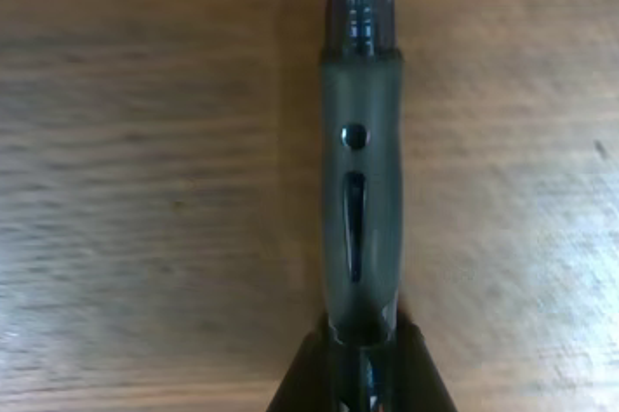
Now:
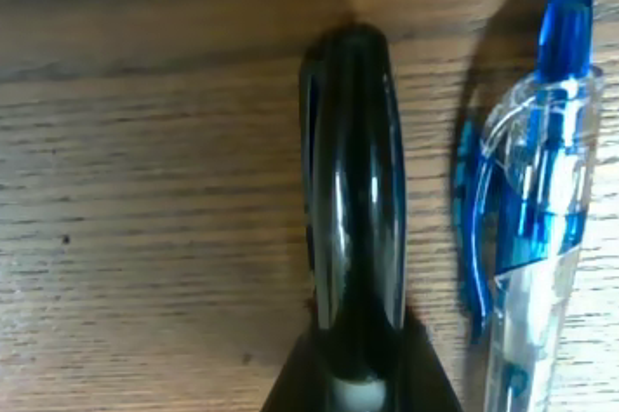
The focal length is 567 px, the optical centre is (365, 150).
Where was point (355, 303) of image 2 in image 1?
moved
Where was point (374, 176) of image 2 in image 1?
out of view
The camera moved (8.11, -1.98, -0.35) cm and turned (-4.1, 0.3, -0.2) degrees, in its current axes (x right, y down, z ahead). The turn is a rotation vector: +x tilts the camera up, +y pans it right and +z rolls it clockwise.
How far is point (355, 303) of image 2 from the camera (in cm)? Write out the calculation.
Match in image 1: it moved, so can't triangulate
Estimated depth ≈ 7.9 cm
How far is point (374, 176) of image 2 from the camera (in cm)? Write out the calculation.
Match in image 1: out of view, so can't triangulate
Estimated depth ≈ 7.4 cm
